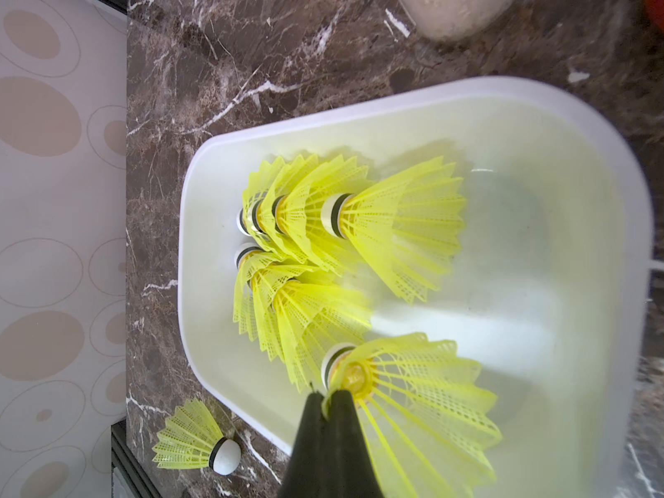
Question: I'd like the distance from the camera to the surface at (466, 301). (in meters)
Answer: Its depth is about 0.153 m.

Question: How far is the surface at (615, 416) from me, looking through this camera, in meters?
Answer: Roughly 0.074 m from the viewpoint.

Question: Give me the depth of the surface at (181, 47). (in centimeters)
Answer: Somewhere near 33.7 cm.

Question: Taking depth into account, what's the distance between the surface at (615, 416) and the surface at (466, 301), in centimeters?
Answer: Straight line: 8.1 cm.

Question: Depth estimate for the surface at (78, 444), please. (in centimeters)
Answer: Close to 50.2 cm.

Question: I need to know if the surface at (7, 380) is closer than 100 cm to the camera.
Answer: Yes

